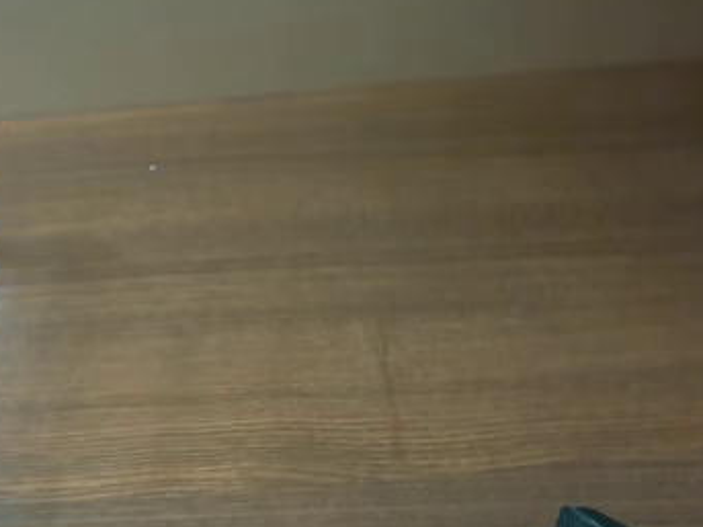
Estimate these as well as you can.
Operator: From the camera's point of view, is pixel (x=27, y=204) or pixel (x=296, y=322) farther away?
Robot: pixel (x=27, y=204)
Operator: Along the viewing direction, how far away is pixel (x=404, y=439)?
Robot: 0.314 m
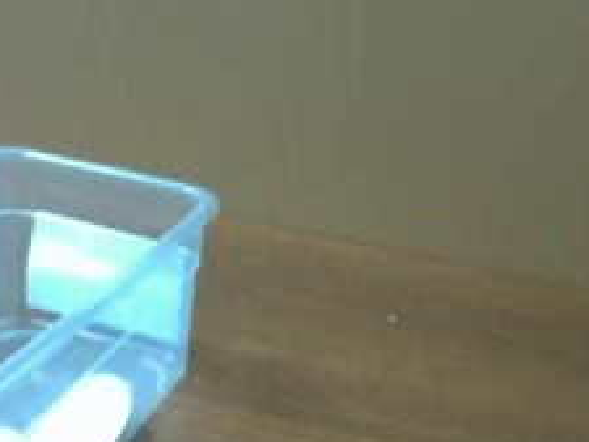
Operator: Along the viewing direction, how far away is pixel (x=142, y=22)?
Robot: 0.622 m
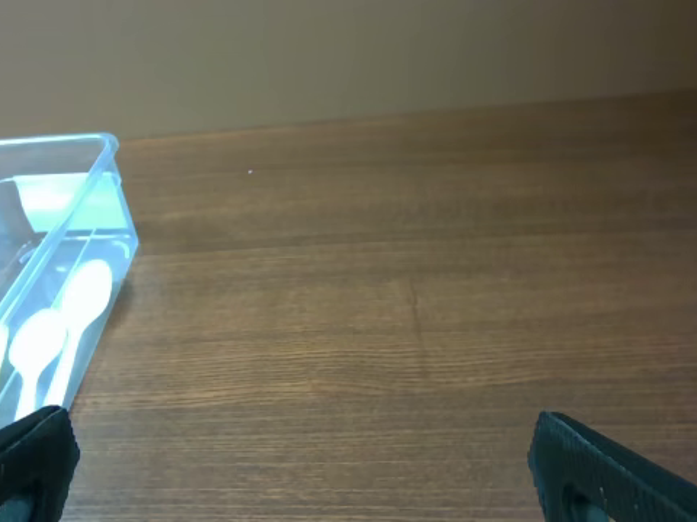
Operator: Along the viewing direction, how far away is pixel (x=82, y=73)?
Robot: 0.501 m
